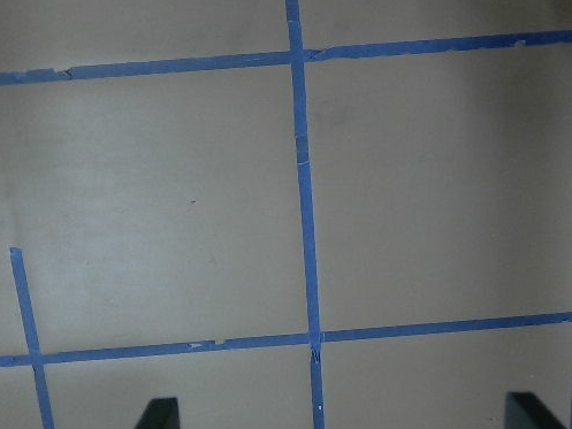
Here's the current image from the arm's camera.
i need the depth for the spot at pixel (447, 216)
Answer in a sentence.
The depth is 45.0 centimetres.
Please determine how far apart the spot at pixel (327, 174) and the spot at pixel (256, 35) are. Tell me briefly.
Somewhere around 12.3 centimetres.
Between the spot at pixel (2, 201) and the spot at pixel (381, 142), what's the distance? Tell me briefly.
Approximately 31.4 centimetres.
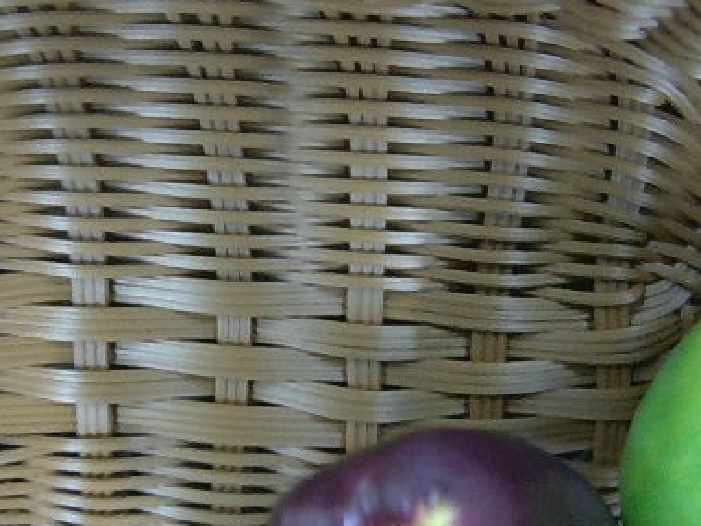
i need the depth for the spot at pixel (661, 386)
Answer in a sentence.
The depth is 18.2 centimetres.
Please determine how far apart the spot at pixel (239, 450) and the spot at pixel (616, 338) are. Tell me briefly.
Somewhere around 9.8 centimetres.
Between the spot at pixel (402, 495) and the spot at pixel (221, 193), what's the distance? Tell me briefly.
Approximately 8.3 centimetres.
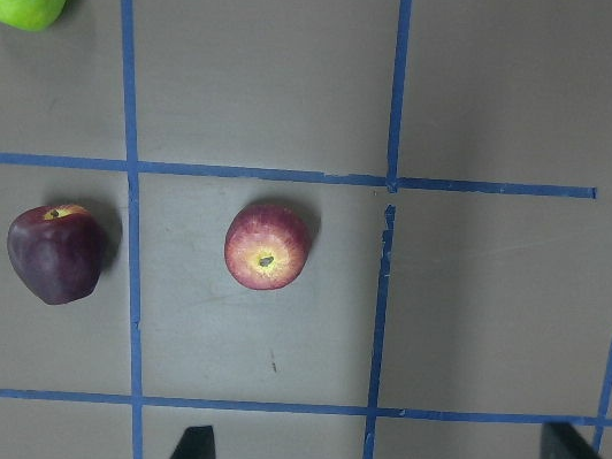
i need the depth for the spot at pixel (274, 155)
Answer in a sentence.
The depth is 49.5 centimetres.
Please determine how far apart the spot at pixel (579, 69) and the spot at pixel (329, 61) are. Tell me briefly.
Somewhere around 22.3 centimetres.
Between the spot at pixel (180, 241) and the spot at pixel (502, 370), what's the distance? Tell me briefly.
Approximately 34.6 centimetres.
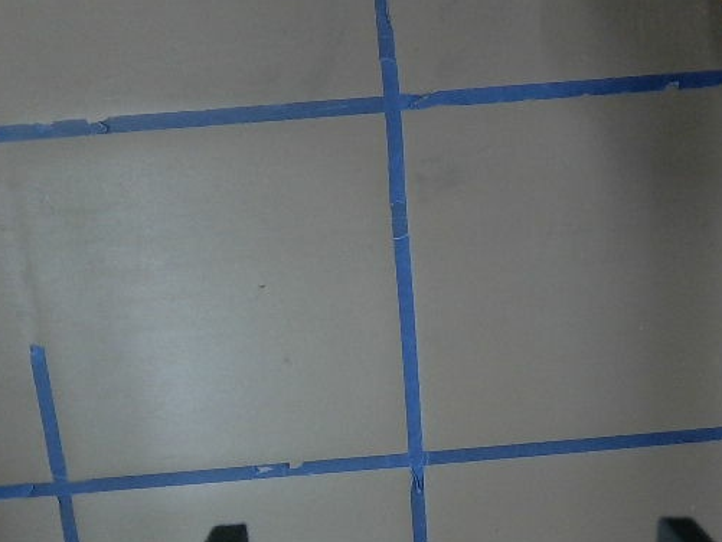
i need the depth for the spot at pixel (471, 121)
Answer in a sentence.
The depth is 42.3 centimetres.
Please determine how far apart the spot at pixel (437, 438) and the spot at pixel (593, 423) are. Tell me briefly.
Somewhere around 10.9 centimetres.
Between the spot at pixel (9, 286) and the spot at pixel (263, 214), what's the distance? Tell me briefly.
Approximately 17.2 centimetres.
